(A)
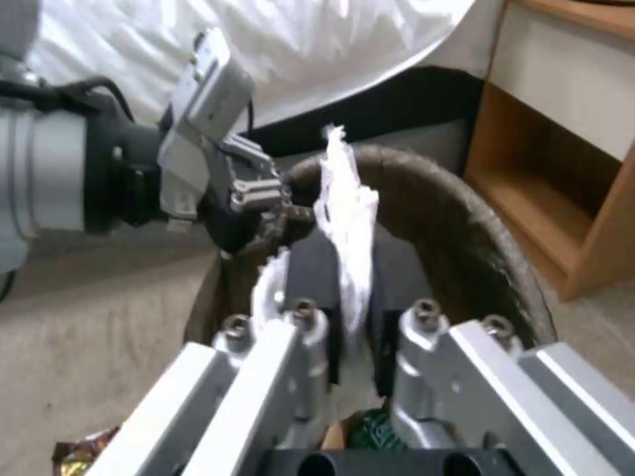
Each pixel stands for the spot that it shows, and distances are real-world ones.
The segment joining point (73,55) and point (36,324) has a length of 411 millimeters.
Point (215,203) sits 265 millimeters from the camera.
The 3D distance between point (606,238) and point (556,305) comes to 150 millimeters.
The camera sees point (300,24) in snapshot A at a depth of 602 millimeters.
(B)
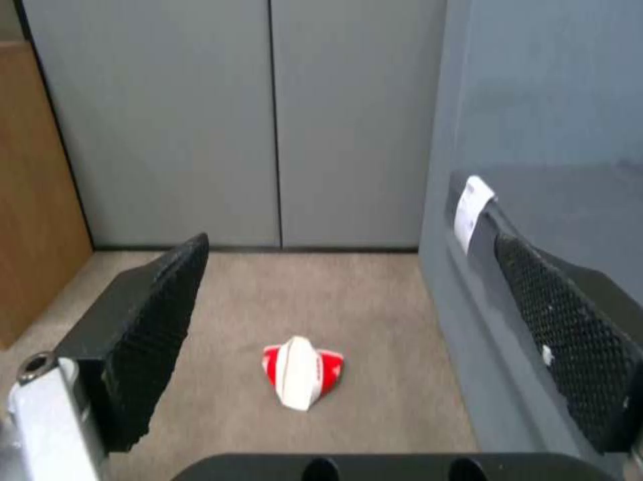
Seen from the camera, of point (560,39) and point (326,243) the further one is point (326,243).
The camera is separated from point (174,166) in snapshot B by 903 millimeters.
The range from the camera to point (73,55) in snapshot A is 517 millimeters.
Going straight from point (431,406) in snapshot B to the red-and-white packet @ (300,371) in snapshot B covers 257 millimeters.
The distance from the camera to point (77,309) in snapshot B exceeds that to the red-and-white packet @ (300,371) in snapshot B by 206 millimeters.
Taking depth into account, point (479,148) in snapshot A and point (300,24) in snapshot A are 656 millimeters apart.
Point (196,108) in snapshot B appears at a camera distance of 839 millimeters.
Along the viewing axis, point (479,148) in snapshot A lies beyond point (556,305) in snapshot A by 220 millimeters.
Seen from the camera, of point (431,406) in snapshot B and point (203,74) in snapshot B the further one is point (203,74) in snapshot B.
